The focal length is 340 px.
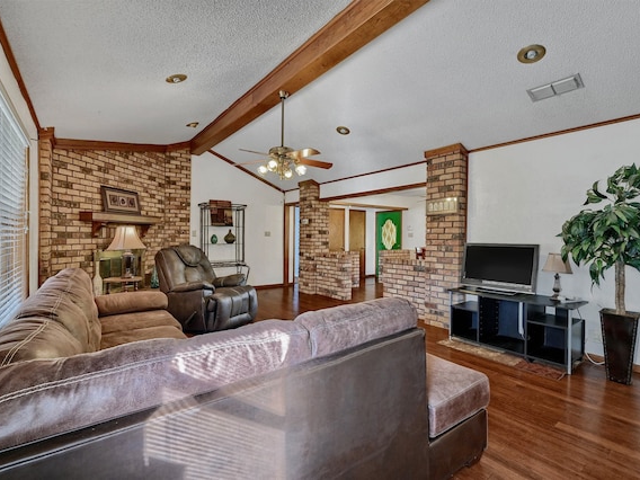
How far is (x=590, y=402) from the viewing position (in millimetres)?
2502

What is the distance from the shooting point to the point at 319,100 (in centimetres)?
379

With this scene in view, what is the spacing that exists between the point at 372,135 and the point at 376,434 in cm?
384

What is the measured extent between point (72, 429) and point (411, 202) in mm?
8757

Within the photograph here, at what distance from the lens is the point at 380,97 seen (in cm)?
351

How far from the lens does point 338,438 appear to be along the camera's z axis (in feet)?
3.69

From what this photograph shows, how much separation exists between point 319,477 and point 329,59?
8.94ft

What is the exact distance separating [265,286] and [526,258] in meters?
5.07

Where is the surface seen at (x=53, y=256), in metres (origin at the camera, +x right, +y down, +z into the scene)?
(-3.27, 0.20, 4.03)

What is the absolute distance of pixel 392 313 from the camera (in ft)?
4.52

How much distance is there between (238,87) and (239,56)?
731 mm

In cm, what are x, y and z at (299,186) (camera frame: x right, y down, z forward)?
(-44, -112, 705)

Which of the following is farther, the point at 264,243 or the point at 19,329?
the point at 264,243

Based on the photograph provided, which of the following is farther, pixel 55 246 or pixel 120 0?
pixel 55 246

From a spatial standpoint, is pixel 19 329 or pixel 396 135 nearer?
pixel 19 329

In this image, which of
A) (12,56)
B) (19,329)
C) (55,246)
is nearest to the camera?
(19,329)

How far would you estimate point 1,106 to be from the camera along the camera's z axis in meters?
1.97

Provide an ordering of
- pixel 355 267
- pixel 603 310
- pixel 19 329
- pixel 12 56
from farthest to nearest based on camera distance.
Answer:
pixel 355 267 > pixel 603 310 > pixel 12 56 > pixel 19 329

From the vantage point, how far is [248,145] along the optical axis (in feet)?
18.4

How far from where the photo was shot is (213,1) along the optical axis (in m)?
2.03

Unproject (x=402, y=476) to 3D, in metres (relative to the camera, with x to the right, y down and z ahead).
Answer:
(0.32, 0.92, 1.34)

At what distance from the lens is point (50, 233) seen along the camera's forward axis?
3839 mm

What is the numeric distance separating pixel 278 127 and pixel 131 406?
4.41 meters
